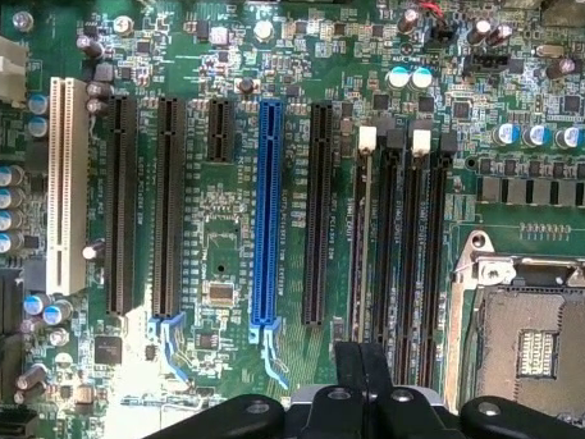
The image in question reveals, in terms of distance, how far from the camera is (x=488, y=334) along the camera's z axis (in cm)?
20.9

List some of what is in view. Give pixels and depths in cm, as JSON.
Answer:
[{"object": "empty processor socket", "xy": [539, 334], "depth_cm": 20.8}]

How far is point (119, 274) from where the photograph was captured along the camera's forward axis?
21.0cm

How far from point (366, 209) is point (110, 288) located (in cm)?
10.9

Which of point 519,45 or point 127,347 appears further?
point 127,347

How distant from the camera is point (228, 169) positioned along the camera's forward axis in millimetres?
213

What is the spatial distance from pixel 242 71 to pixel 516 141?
0.118m

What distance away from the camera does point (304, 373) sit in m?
0.217

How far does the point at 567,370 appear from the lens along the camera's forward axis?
0.208 m

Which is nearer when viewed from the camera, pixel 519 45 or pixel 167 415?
pixel 519 45

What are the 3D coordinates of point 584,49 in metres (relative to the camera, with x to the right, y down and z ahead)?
(0.121, -0.071, 0.199)

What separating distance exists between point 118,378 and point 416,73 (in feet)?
0.588

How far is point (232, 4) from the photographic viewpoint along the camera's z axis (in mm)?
207

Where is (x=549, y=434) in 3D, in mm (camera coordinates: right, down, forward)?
(47, 39, 90)

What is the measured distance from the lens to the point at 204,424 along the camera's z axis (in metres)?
0.096

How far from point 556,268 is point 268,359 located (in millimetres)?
126

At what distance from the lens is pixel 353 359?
13.7 cm
